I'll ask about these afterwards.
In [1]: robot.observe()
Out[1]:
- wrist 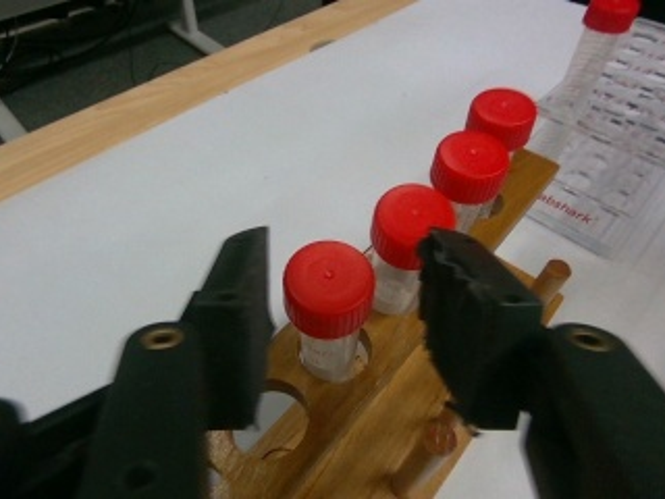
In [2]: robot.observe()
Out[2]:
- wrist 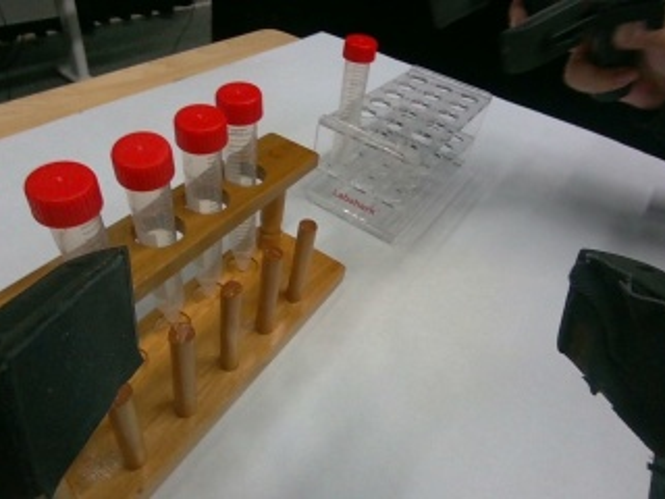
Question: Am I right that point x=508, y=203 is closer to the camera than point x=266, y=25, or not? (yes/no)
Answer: Yes

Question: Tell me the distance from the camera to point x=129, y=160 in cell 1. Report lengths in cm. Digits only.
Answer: 32.3

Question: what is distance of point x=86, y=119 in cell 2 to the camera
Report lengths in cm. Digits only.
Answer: 40.2

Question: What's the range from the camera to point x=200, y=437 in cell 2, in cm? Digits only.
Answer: 21.1

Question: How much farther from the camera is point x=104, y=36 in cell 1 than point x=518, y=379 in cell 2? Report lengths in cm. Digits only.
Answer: 145.8

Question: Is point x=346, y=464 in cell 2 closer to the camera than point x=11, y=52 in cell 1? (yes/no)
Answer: Yes

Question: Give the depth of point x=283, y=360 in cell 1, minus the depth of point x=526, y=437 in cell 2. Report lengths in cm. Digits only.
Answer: -10.8

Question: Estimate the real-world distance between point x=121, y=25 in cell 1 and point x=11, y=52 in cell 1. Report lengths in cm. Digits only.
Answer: 42.6

